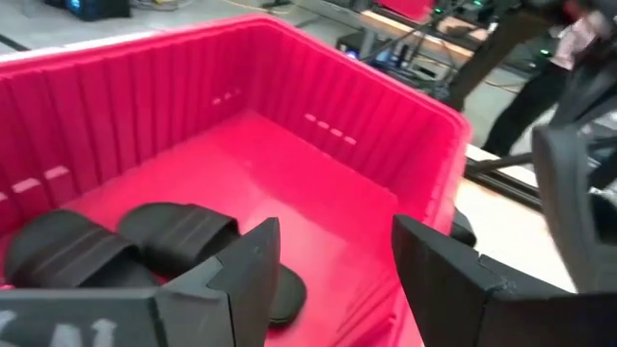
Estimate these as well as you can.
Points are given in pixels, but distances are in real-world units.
Input: distance the spot at (61, 13) and the spot at (399, 61)
Output: 3.146 metres
Input: Distance of the spot at (399, 61) from the lens?
Output: 3.050 metres
Input: Depth of the spot at (397, 143) from the viewer?
Output: 0.586 metres
Input: How far back from the lens is the spot at (61, 13)?
Output: 2.777 metres
Input: I need to know if the spot at (120, 132) is closer than 0.2 metres to the camera.
Output: no
Input: I'd like to know the distance between the spot at (397, 143) and the spot at (464, 192).
Output: 0.268 metres
